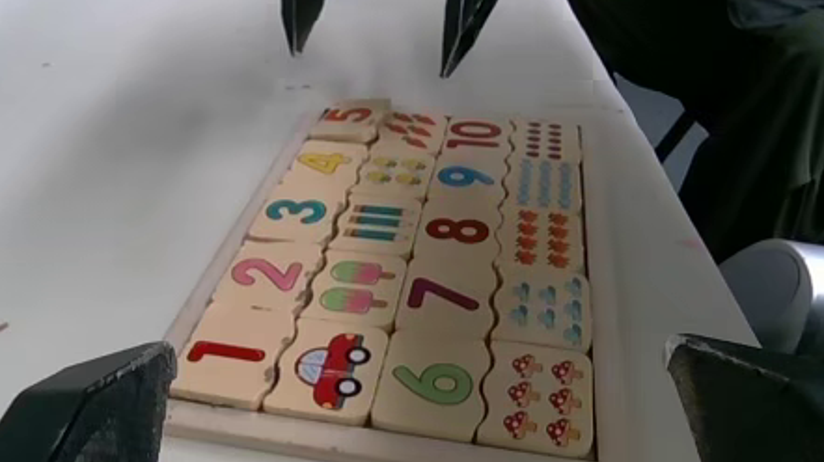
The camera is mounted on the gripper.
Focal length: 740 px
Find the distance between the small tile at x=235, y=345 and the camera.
20.9 cm
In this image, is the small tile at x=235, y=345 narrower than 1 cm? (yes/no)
No
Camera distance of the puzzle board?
21.9 cm
